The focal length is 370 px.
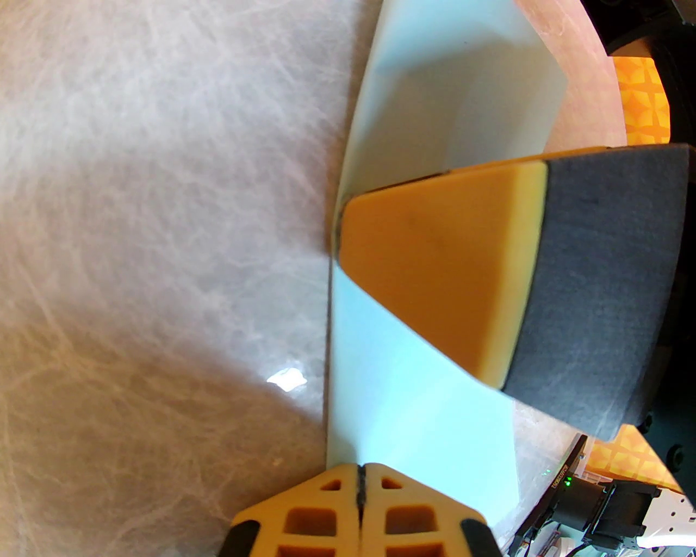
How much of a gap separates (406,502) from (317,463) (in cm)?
2.6

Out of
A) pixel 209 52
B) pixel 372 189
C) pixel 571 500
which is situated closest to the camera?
pixel 209 52

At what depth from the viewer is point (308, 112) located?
0.066 meters

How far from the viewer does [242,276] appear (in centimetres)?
6.4

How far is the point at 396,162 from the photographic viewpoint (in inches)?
3.21

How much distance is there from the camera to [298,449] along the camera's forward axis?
8.0 centimetres

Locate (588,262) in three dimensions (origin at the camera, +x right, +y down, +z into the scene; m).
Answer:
(0.035, -0.004, 0.044)

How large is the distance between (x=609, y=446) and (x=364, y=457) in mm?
734

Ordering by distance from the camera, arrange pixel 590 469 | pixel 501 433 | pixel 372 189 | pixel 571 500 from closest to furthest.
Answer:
pixel 372 189
pixel 501 433
pixel 571 500
pixel 590 469

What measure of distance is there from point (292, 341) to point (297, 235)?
0.021 metres

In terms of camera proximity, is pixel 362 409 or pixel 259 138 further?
pixel 362 409

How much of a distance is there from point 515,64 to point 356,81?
0.092 meters

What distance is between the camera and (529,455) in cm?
21.0

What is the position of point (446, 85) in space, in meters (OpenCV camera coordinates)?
(0.028, -0.058, 0.089)

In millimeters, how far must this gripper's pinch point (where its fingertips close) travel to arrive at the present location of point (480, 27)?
150

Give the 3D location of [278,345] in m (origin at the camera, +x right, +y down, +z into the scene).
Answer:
(-0.014, 0.011, 0.072)

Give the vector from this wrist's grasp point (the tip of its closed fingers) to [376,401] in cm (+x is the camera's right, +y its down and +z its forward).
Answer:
(1.2, -1.7, 0.1)

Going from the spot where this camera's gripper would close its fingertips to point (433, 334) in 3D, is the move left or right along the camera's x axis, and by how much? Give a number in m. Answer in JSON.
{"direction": "right", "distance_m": 0.019}

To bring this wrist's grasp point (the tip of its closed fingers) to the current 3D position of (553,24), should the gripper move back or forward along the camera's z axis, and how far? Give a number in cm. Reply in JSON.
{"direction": "forward", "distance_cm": 6.0}

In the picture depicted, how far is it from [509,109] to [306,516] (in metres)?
0.145

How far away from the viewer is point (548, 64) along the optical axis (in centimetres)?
14.1

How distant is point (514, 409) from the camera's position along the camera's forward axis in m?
0.164

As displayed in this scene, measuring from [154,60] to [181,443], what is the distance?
0.070m

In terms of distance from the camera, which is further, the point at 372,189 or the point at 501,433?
the point at 501,433

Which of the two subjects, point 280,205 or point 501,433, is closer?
point 280,205

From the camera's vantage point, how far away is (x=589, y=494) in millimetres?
299

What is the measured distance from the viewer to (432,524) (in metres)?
0.062
